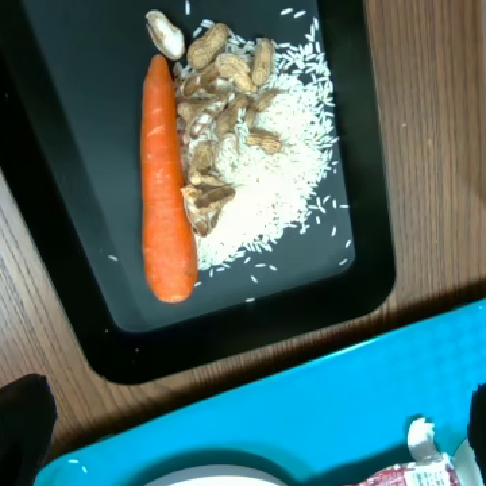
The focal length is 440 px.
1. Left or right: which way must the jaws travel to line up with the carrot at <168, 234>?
left
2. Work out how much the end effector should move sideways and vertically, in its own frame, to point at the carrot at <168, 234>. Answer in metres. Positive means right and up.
[-0.052, -0.029]
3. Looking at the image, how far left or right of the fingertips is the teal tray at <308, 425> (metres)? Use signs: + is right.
0.035
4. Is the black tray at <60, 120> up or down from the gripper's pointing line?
up
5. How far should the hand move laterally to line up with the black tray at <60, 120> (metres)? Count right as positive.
-0.110
